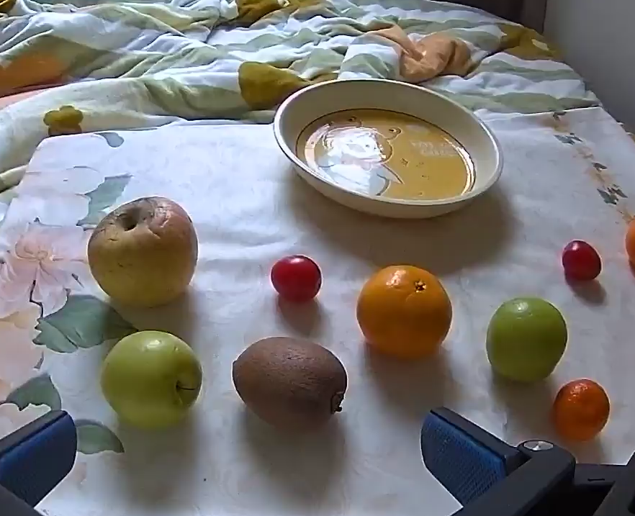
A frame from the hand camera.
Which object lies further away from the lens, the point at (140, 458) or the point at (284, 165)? The point at (284, 165)
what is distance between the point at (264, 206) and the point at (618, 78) 1.128 metres
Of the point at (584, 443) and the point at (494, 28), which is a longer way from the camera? The point at (494, 28)
